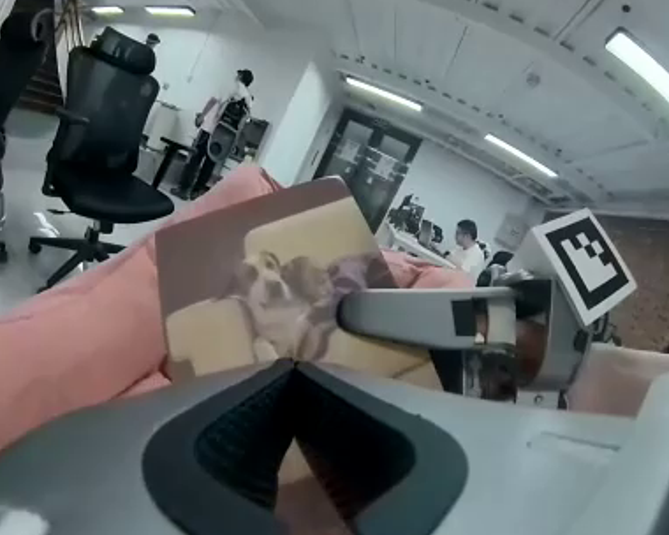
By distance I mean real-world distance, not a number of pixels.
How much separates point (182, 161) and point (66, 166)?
193.4cm

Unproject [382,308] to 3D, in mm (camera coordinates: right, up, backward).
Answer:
(27, -24, -152)

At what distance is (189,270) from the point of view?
0.517ft

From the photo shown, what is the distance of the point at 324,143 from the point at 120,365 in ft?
17.467

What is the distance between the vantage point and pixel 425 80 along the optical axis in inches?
132.57

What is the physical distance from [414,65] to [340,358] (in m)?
4.254

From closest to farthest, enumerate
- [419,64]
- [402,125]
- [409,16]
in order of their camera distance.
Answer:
[409,16], [419,64], [402,125]

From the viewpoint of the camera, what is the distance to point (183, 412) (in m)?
0.065

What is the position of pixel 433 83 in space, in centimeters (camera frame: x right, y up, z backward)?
(157.7, 268.2, -337.2)

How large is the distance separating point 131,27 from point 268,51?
3.245m

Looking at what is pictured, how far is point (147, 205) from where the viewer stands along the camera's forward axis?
0.971 meters

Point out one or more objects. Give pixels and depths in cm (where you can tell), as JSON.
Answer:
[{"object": "armchair", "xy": [29, 352]}, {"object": "book", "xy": [250, 287], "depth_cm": 15.6}]

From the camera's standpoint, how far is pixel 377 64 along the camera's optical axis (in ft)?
11.284

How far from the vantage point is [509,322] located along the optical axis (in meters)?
0.149

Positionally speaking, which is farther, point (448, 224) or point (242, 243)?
point (448, 224)

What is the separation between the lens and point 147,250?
0.415m

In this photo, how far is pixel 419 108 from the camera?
3.483 meters
